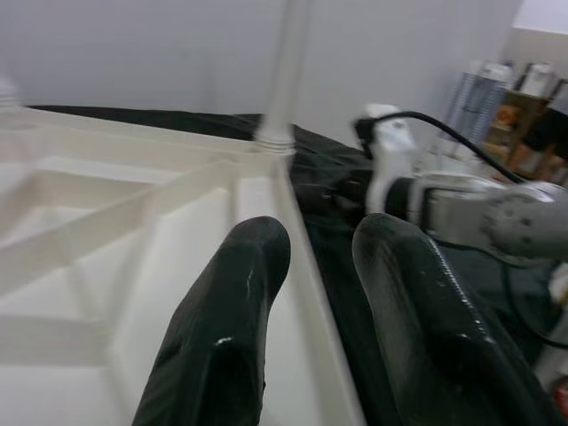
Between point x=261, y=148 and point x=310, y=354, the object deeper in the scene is point x=261, y=148.
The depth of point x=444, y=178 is 0.290 m.
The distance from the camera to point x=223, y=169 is 0.370 m.
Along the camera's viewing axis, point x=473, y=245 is 0.269 m out.
